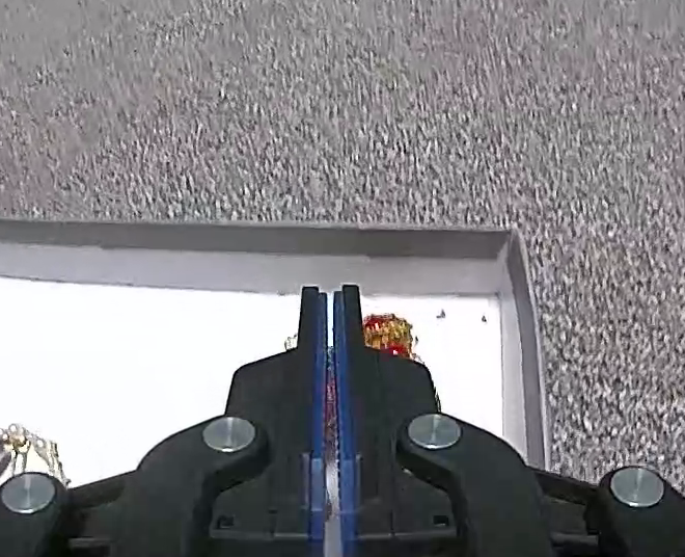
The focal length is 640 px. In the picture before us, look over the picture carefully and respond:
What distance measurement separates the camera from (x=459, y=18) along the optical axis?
0.266 meters

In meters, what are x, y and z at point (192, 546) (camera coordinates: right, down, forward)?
(-0.017, 0.032, 0.070)

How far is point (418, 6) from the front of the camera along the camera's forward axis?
27.3 cm

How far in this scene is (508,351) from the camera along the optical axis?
174 mm

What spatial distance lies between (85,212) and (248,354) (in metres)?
0.094

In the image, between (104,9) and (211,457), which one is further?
(104,9)

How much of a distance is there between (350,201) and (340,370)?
0.127 metres

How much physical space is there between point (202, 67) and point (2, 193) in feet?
0.351

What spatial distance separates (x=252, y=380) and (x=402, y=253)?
0.280 ft

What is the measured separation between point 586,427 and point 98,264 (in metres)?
0.163

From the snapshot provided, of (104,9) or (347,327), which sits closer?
(347,327)

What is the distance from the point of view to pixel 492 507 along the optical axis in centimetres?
7.5

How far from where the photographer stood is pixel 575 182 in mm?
217

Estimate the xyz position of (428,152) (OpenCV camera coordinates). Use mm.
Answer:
(32, -46, 232)

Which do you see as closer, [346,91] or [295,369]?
[295,369]

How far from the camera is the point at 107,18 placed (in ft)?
0.982

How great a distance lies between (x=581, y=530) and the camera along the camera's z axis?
7.8cm

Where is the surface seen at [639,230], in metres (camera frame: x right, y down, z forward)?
(0.102, -0.013, 0.203)

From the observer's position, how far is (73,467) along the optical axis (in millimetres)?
186

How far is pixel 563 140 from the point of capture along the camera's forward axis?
0.743 feet

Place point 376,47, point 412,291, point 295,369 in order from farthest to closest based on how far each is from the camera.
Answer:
point 376,47, point 412,291, point 295,369

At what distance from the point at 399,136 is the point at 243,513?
0.183 metres

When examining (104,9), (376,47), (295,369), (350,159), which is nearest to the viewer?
(295,369)
